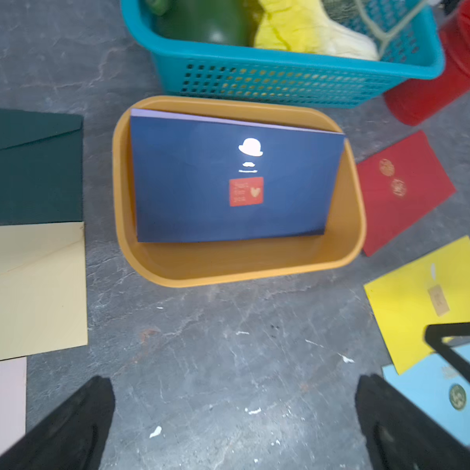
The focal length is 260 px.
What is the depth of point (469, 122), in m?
0.47
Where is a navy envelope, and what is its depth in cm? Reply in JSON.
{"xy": [190, 157], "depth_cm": 24.5}
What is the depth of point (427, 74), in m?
0.29
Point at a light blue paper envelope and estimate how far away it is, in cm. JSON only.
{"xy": [432, 380], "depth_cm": 34.3}
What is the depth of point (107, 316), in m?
0.25
